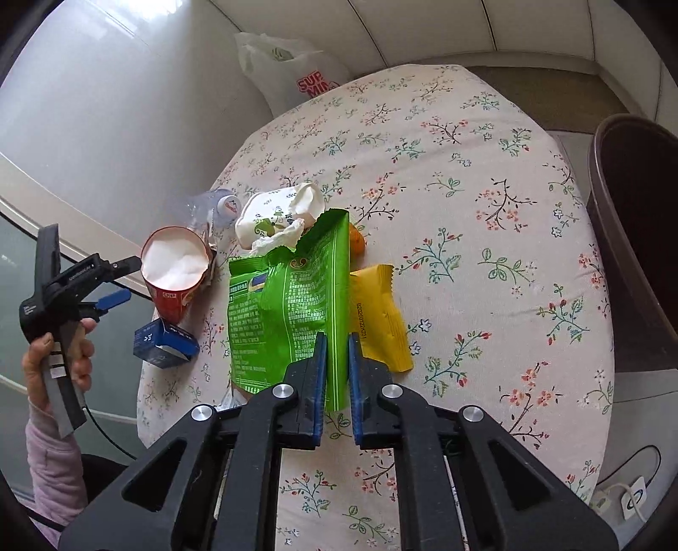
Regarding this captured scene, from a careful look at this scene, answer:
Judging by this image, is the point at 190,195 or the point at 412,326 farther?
the point at 190,195

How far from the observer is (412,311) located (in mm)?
184

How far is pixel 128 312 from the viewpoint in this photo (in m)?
0.392

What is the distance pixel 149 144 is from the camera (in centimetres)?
45.8

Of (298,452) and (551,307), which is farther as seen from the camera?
(298,452)

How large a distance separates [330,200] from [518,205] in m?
0.187

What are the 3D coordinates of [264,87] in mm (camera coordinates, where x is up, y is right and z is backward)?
(616, -244, -665)

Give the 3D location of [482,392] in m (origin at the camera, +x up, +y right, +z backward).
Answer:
(-0.074, 0.092, -0.137)

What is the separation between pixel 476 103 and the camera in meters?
0.227

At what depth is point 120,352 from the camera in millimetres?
382

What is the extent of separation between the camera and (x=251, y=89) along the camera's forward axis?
2.263ft

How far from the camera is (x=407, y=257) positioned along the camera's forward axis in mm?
202

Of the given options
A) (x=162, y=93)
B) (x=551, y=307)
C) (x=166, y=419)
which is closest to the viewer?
(x=551, y=307)

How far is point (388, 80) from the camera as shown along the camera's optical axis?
12.95 inches

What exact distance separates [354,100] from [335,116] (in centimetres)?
4.4

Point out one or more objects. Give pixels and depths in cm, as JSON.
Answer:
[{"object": "desk", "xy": [487, 204], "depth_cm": 18.3}]

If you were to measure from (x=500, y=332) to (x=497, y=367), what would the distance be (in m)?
0.023

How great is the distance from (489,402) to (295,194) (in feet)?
0.819
